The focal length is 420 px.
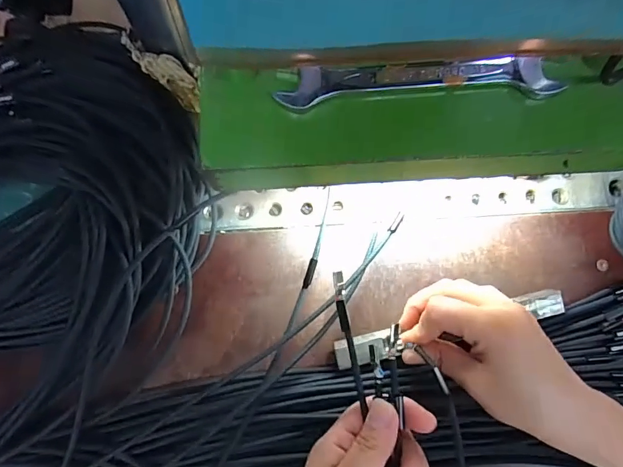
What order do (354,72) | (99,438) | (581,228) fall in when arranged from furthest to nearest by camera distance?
(581,228)
(99,438)
(354,72)

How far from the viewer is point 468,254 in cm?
34.2

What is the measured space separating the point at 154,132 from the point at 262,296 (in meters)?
0.149

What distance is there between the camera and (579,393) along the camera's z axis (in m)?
0.254

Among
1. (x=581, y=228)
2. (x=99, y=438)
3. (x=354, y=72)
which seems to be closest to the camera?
(x=354, y=72)

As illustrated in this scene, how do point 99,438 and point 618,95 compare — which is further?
point 99,438

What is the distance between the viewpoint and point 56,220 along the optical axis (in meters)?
0.309

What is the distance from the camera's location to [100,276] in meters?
0.295

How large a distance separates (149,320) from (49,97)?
18.2cm

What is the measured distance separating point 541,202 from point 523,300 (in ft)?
0.315

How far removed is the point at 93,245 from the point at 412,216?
240mm

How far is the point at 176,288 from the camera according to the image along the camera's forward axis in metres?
0.321

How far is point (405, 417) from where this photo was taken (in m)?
0.243

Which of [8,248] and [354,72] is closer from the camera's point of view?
[354,72]

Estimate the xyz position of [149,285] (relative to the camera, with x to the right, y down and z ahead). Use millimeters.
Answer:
(-116, 37, 313)

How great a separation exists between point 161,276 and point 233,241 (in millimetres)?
60

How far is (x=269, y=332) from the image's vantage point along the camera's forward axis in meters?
0.327

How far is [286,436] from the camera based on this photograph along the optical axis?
30.2cm

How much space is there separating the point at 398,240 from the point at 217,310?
6.12 inches

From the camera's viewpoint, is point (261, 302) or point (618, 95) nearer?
point (618, 95)

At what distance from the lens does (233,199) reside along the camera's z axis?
35.3 centimetres

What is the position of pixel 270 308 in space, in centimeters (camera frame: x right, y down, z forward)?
(-3.1, 5.8, 33.2)

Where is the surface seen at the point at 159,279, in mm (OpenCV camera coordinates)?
(-110, 34, 316)
